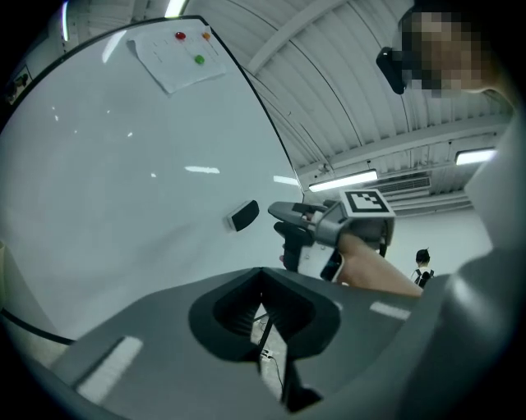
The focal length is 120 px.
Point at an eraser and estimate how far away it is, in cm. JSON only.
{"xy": [244, 216], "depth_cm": 34.6}
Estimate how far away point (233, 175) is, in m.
0.34
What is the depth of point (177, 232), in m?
0.22
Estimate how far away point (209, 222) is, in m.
0.28
